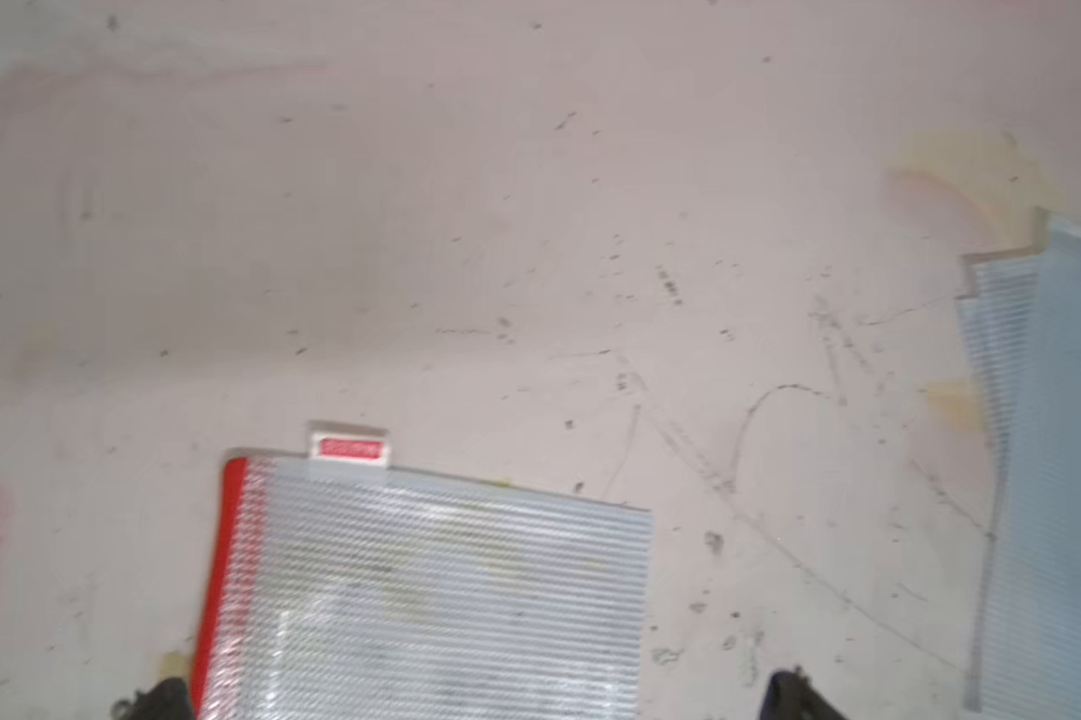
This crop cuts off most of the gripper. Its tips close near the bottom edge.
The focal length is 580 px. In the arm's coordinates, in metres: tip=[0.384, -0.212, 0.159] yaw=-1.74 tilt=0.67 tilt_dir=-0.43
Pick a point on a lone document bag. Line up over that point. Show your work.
Lone document bag: at (423, 639)
Going straight down, the gripper lands at: (410, 586)
Error right in the picture ≈ 0.005 m
Error up in the picture ≈ -0.019 m
Picture right, in the arm's axes = (cos(yaw), sin(yaw)) = (cos(-1.74), sin(-1.74)) = (-0.168, -0.986)
Picture up, in the arm's axes = (-sin(yaw), cos(yaw)) = (0.986, -0.168)
Move = error right × picture right + error up × picture up = 0.005 × (-0.168, -0.986) + (-0.019) × (0.986, -0.168) = (-0.020, -0.002) m
Goal = tip + move = (0.384, -0.212) + (-0.020, -0.002) = (0.364, -0.214) m
Length of the move = √((-0.020)² + (-0.002)²) = 0.02010 m
Lined up to begin with (within 0.02 m)? 0.02010 ≥ 0.02, so no
